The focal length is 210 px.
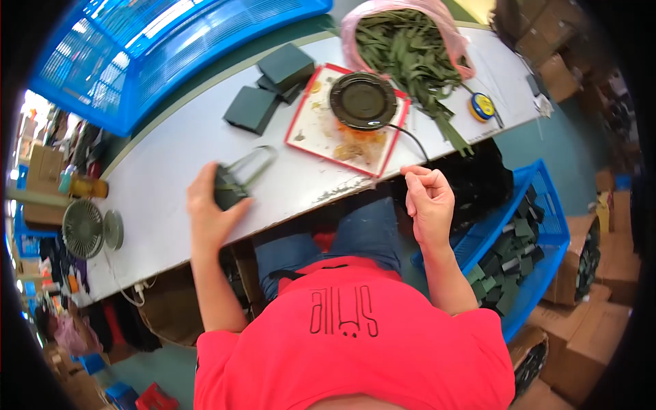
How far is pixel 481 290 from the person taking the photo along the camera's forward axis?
671 millimetres

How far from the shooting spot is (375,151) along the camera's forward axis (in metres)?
0.351

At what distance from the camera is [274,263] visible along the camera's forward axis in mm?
502

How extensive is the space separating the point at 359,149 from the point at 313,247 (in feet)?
1.017

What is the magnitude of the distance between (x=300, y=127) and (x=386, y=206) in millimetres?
307

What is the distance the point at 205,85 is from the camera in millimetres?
380

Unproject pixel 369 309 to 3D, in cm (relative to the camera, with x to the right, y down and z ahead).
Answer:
(5.3, 12.9, 23.6)

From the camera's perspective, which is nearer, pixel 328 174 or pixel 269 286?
pixel 328 174

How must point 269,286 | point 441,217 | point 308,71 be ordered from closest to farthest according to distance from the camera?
point 441,217, point 308,71, point 269,286

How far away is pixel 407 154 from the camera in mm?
414

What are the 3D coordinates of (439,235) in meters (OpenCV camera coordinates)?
(0.158, 0.042, 0.265)

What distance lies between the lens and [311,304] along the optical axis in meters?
0.253

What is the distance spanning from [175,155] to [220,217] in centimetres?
25.1

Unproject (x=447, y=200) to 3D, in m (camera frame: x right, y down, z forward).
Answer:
(0.168, -0.008, 0.260)

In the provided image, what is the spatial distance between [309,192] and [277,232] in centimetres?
22.8

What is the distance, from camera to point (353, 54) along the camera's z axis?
376mm

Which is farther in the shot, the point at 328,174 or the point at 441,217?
the point at 328,174

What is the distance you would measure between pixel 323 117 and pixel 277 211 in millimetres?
203

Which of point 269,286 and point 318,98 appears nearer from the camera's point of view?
point 318,98

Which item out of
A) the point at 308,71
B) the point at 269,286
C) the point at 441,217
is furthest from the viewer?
the point at 269,286

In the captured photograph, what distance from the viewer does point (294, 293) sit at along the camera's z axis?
0.930 ft

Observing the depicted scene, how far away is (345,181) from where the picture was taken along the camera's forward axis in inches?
15.29

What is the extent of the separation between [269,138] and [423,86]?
0.345m
